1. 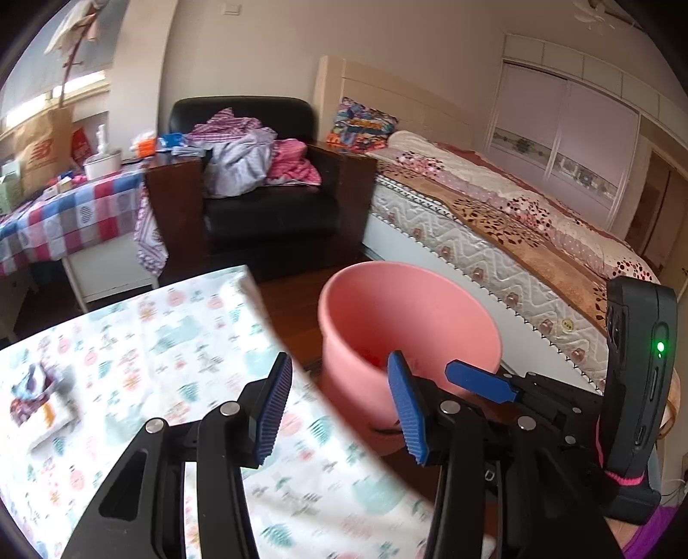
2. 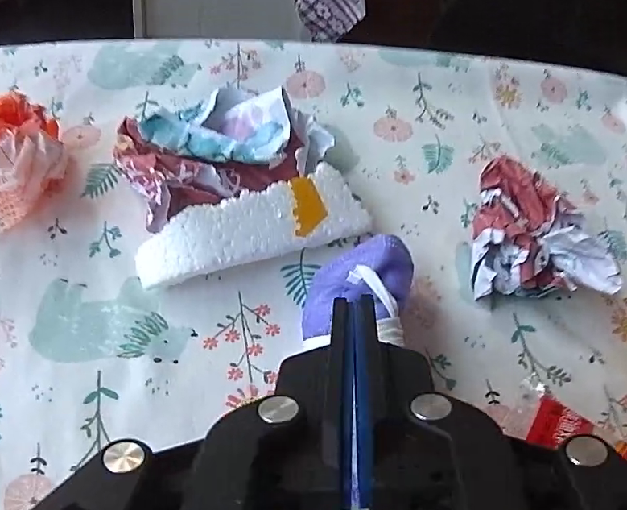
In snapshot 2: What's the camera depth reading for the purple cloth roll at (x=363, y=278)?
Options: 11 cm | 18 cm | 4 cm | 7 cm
18 cm
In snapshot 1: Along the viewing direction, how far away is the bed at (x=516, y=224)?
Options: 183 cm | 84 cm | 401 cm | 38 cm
84 cm
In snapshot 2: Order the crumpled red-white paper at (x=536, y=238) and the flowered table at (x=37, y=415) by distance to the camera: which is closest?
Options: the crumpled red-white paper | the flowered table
the flowered table
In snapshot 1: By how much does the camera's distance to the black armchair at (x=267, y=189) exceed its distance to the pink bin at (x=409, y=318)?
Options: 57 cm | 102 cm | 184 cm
57 cm
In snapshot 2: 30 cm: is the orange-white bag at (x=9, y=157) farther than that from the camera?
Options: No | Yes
No
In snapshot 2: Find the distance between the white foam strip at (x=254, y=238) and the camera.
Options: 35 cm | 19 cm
19 cm
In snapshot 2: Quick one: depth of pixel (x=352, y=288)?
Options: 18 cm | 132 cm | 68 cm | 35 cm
18 cm
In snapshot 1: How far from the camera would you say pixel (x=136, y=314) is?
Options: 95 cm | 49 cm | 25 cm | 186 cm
25 cm
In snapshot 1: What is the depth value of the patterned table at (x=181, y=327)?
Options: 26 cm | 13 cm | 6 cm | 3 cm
26 cm
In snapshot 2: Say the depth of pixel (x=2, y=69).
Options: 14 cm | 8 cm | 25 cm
25 cm
